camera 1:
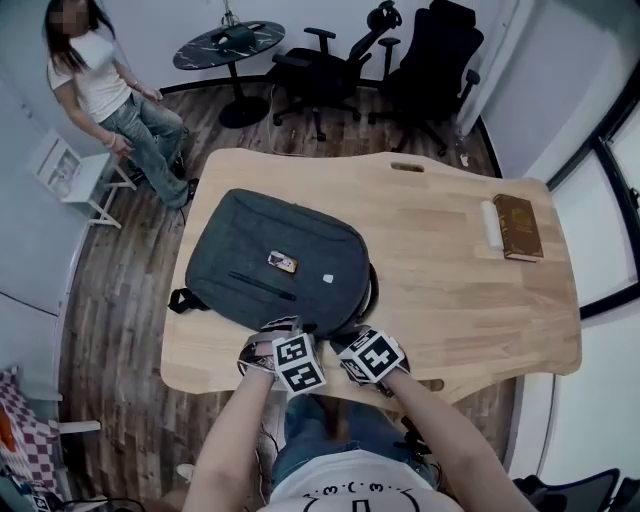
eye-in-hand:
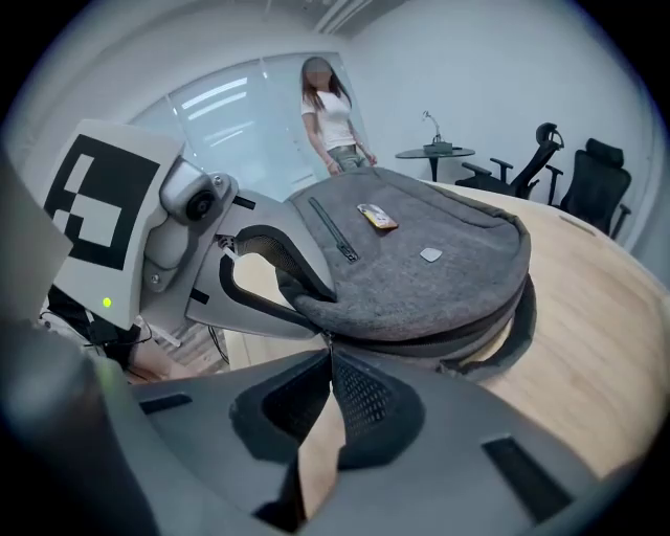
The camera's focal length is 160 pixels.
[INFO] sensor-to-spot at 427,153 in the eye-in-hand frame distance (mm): 1091
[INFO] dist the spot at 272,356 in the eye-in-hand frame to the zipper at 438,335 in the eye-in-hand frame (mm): 182
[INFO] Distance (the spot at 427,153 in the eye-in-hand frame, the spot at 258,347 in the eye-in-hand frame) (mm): 1740
